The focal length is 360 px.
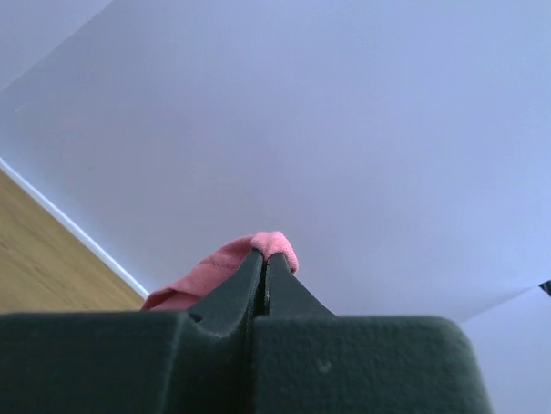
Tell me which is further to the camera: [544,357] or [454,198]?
[544,357]

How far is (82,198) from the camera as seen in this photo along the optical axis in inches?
32.57

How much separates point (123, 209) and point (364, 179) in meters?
0.58

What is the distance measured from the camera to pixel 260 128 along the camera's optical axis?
0.79 m

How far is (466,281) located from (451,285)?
1.82 inches

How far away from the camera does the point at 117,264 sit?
90.5cm

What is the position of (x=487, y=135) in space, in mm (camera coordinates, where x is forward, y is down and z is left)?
(826, -169, -501)

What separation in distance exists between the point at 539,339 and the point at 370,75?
0.90 metres

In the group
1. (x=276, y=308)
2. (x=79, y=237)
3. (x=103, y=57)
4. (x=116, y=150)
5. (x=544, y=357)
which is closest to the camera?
(x=276, y=308)

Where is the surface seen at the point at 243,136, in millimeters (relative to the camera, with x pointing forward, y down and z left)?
(791, -156, 70)

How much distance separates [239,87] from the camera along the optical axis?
745 millimetres

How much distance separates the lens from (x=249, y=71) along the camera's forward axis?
732 mm

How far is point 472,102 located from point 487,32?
14.3cm

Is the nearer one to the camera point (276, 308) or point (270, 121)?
point (276, 308)

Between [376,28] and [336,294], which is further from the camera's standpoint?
[336,294]

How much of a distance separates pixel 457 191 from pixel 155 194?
74.4 centimetres

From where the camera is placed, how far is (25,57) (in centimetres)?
68.0

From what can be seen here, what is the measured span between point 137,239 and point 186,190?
185 mm

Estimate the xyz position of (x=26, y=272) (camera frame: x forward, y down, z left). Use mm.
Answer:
(675, 123, 470)

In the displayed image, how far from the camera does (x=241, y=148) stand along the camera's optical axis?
2.632ft

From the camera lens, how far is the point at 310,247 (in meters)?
0.93

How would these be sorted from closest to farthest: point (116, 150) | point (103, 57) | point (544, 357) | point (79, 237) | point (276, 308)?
point (276, 308) → point (103, 57) → point (116, 150) → point (79, 237) → point (544, 357)

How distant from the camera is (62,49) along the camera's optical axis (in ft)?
2.26
